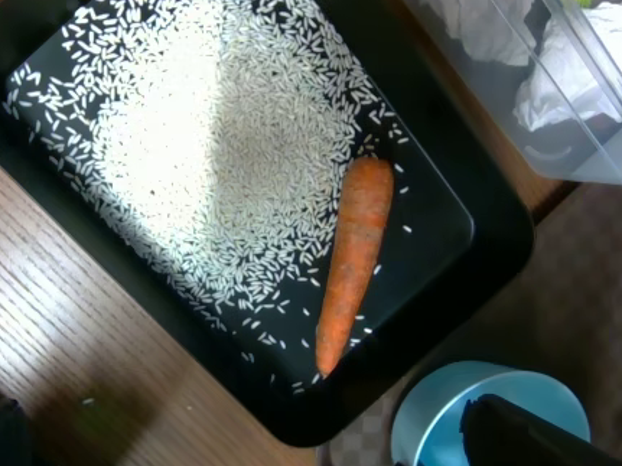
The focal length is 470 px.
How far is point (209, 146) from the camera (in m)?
0.261
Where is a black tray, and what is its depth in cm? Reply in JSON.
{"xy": [465, 250], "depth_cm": 29.5}
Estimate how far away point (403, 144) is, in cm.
27.7
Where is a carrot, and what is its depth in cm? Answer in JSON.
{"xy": [370, 178], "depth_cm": 25.1}
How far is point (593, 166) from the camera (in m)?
0.239
